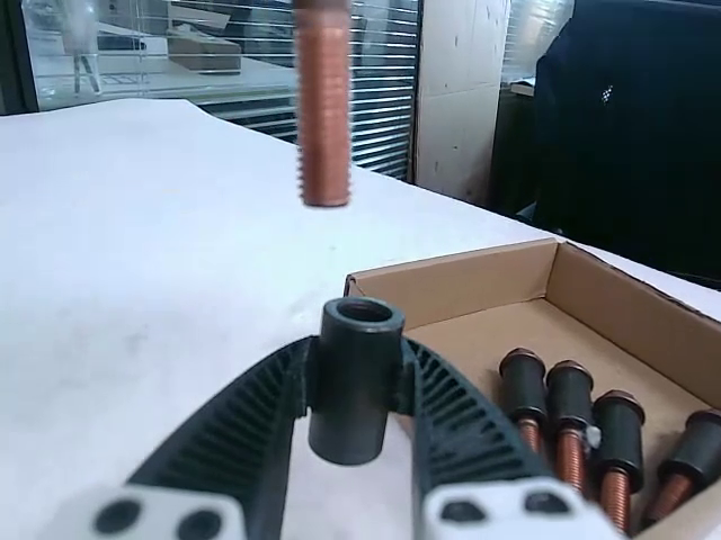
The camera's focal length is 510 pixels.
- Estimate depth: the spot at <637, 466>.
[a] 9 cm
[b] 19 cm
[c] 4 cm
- b
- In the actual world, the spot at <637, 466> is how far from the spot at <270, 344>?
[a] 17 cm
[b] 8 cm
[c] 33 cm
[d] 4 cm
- a
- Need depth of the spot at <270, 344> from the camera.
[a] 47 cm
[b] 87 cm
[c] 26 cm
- c
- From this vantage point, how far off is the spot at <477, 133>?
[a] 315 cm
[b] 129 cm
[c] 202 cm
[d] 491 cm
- b
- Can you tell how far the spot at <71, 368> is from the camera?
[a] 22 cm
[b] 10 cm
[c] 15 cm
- a
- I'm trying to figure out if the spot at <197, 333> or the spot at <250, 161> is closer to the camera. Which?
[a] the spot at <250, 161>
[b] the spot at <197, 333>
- b
